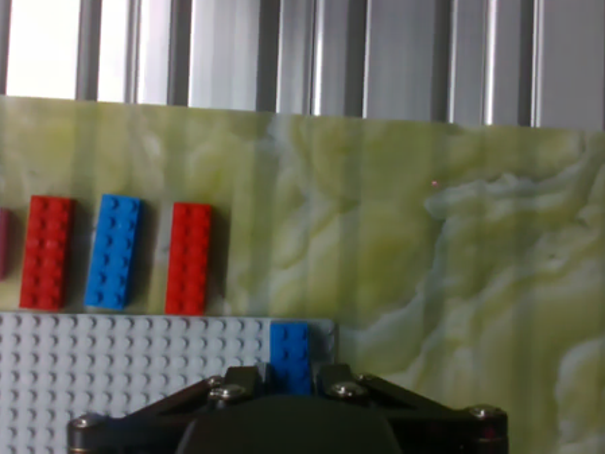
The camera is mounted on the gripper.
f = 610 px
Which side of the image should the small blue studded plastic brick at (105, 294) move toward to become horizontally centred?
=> Right
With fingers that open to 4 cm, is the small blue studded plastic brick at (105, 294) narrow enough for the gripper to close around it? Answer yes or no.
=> Yes
